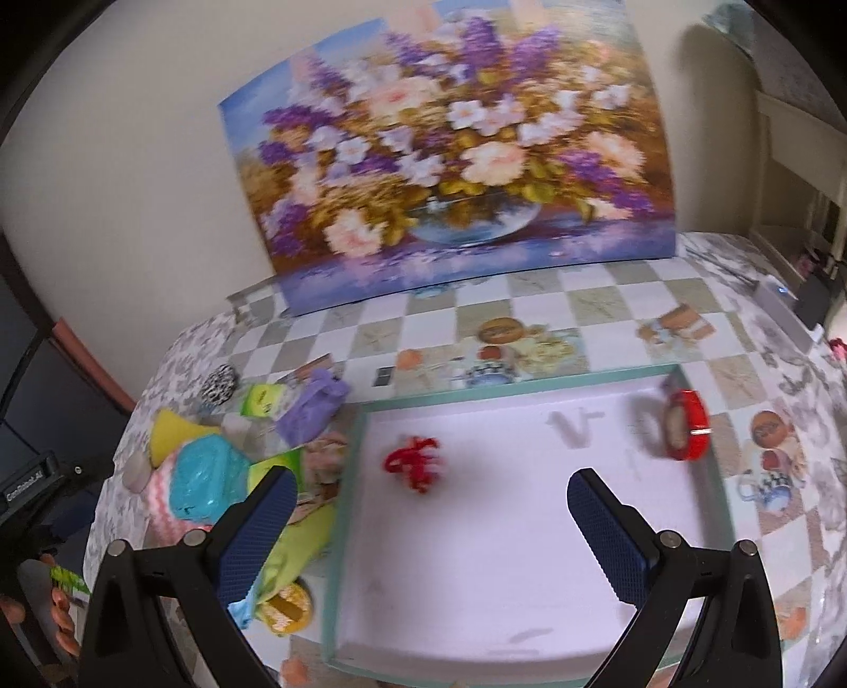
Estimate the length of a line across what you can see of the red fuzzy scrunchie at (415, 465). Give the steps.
Actual span: about 4.0 cm
Opposite edges: (399, 447), (439, 475)
Span in the image = sqrt((439 - 399)^2 + (475 - 447)^2) = 49 px
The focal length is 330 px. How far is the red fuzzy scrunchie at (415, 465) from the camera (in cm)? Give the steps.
Depth = focal length * actual span / span in the image = 330 * 4.0 / 49 = 26.9 cm
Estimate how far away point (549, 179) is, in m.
0.324
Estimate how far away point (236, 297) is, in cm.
54.6
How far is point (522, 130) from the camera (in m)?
0.295
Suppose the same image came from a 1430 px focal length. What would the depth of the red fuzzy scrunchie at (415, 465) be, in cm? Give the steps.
Depth = focal length * actual span / span in the image = 1430 * 4.0 / 49 = 116.7 cm
